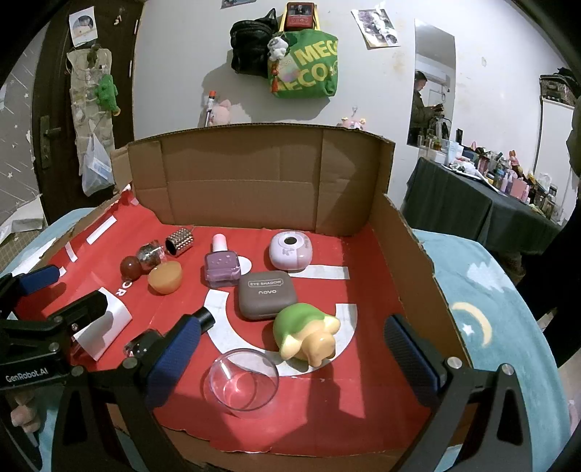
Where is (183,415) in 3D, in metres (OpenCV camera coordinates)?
(-0.071, 0.106, 0.103)

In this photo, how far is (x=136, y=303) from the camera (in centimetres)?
17.5

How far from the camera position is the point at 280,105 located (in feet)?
3.282

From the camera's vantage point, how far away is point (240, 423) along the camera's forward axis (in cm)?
10.6

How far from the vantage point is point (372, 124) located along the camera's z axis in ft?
3.333

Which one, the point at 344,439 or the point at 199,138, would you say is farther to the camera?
the point at 199,138

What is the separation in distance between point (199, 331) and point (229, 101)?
127.0 centimetres

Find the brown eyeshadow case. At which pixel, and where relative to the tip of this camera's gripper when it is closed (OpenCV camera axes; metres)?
[267, 294], offset (-0.020, -0.002, 0.048)

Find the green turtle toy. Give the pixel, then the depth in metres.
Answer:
[307,335], 0.133 metres

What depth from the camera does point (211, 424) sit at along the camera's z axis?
0.102 metres

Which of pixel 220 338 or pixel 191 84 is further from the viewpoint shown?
pixel 191 84

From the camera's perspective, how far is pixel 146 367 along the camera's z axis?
2.35 inches

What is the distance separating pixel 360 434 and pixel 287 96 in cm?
117.9

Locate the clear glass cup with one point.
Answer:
[241,381]

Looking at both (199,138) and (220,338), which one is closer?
(220,338)

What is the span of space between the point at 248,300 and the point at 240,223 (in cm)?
14.8

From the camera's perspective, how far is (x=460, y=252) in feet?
0.936

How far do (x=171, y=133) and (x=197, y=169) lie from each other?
0.063m

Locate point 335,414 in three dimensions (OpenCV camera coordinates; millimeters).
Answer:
(28, 105, 114)

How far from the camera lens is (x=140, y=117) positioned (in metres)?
1.018
